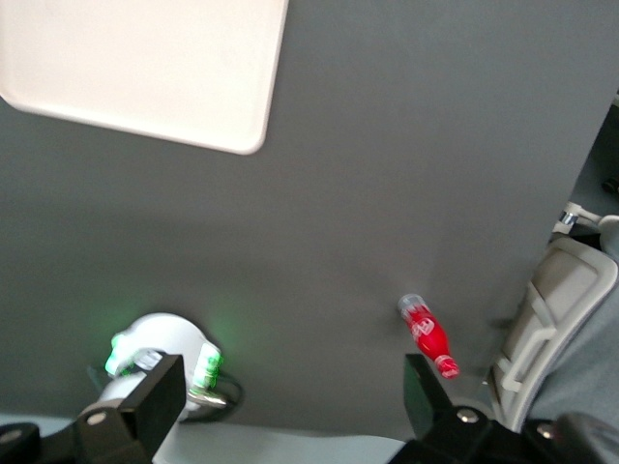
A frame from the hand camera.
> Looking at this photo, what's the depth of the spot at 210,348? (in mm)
Around 703 mm
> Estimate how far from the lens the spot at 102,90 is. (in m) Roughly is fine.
Around 0.52 m
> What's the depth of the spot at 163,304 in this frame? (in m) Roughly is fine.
Around 0.66 m
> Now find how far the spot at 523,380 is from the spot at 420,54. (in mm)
Around 631 mm
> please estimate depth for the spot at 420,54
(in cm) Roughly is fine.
Around 55 cm
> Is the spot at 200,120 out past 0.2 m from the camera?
Yes
